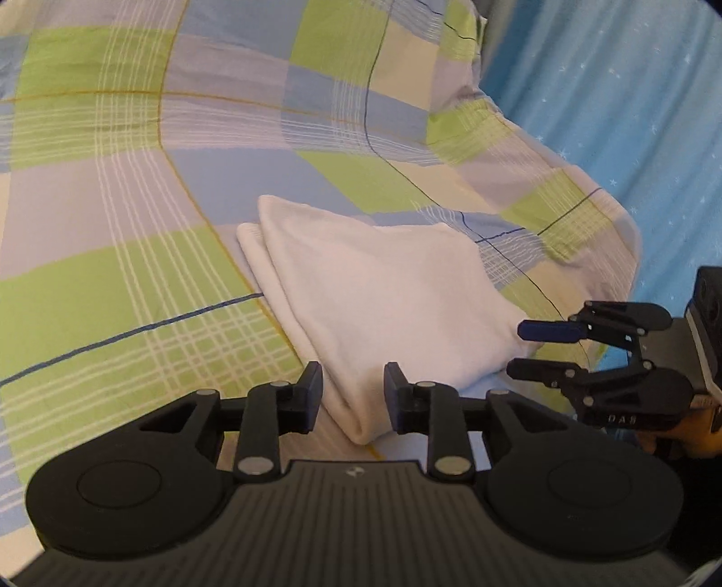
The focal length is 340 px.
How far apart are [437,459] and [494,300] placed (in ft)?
0.868

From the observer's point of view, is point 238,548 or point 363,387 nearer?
point 238,548

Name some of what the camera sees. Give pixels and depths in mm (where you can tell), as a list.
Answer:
- checked bedsheet [135,270]: 177 mm
- blue starred curtain [632,113]
- white cloth [384,294]: 233 mm

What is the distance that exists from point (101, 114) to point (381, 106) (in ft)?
1.511

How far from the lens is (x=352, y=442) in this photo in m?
0.160

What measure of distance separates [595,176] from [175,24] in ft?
2.901

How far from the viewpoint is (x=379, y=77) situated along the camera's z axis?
512mm

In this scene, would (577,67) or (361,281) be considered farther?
(577,67)

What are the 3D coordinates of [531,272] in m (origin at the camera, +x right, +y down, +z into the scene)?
(0.251, -0.024, 0.434)

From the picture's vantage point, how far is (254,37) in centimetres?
31.9

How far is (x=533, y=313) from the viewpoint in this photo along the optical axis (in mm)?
354

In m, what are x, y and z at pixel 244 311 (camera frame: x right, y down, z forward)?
(-0.065, 0.013, 0.190)

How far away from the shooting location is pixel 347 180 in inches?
15.89

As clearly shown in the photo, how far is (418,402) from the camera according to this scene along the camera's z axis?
0.103 meters

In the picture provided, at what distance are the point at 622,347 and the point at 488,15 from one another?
2.902 ft

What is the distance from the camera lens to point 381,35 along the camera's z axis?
0.459m

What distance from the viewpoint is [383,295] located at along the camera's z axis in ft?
0.759

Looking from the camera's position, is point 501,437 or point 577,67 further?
point 577,67
